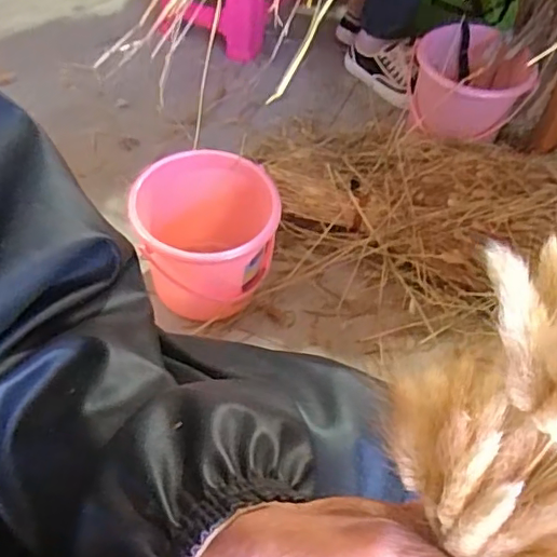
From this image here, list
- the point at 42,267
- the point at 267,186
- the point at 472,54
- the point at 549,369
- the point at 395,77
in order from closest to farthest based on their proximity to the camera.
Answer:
the point at 549,369 → the point at 42,267 → the point at 267,186 → the point at 472,54 → the point at 395,77

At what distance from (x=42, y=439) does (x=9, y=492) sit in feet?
0.12

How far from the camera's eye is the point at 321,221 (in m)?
1.09

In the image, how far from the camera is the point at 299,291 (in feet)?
3.49

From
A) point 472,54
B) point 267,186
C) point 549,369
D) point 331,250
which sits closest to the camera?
point 549,369

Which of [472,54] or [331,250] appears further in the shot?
[472,54]

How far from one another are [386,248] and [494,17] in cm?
74.9

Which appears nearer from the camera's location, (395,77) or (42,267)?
(42,267)

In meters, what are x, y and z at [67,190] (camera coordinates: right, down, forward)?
(-0.118, -0.049, 0.341)

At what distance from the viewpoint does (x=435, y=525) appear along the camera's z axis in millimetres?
186

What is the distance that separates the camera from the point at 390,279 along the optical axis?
106.4 centimetres

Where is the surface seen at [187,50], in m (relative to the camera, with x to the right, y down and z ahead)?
(-0.217, -0.536, 1.476)

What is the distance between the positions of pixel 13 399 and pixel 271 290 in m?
0.75

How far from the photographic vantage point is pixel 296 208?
1097mm

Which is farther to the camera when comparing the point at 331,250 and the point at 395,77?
the point at 395,77

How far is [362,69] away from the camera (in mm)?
1421

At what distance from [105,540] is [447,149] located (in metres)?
1.06

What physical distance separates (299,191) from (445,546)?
93.1cm

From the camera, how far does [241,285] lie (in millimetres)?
926

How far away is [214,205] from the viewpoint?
3.337ft

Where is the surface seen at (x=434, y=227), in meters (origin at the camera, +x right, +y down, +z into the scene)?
(0.261, -0.084, 1.039)

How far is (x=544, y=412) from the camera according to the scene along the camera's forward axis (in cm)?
17.2

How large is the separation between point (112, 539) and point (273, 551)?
0.238 feet
